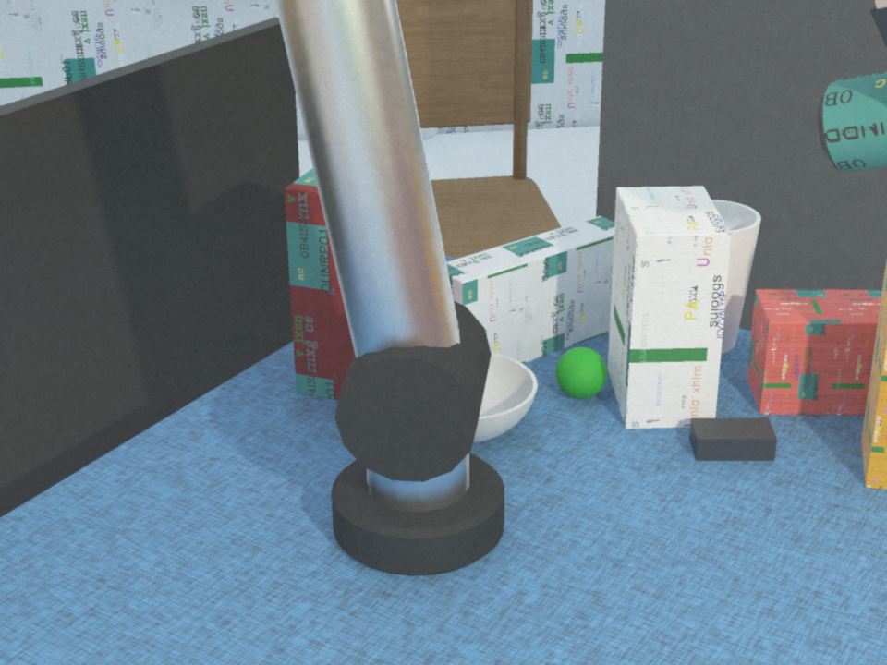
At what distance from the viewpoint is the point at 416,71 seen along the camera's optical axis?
8.913 ft

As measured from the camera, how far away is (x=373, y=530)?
892 mm

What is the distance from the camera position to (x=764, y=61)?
1502mm

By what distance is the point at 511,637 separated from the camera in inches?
33.31

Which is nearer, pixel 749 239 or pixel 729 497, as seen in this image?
pixel 729 497

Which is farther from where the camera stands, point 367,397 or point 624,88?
point 624,88

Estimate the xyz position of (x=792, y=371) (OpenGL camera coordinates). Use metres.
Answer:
(0.261, -0.029, -1.069)

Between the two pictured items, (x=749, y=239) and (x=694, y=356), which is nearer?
(x=694, y=356)

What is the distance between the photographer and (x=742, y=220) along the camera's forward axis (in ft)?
3.85

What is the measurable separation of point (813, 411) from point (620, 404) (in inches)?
5.73

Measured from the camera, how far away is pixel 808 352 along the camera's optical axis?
1.06 metres

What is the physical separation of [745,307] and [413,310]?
2.809ft

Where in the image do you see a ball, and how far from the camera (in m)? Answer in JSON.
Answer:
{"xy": [581, 372], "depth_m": 1.087}

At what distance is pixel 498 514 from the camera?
36.15 inches

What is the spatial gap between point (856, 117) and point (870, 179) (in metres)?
0.73

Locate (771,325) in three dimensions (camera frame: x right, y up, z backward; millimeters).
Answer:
(241, 5, -1052)

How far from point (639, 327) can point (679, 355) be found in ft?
0.12

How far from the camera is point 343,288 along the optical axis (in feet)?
2.83
